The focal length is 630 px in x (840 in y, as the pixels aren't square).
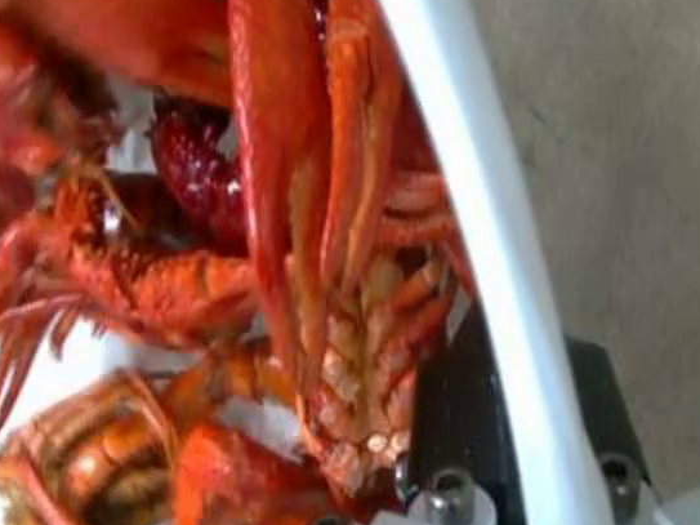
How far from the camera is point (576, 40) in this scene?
0.98 m

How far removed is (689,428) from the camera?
90.2 cm

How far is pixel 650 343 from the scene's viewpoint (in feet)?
3.07

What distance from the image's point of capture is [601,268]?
98.5 centimetres

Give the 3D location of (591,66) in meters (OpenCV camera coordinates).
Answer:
(0.386, -0.236, 0.963)

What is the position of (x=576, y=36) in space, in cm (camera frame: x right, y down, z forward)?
(36.8, -27.4, 97.8)

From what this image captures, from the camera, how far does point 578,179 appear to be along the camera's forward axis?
1.00 meters

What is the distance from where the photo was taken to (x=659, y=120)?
35.00 inches

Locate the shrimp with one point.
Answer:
[155,205]

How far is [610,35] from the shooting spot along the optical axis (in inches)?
36.79

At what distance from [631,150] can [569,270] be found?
180 millimetres

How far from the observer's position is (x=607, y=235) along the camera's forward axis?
0.97 metres

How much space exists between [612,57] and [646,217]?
0.638 feet
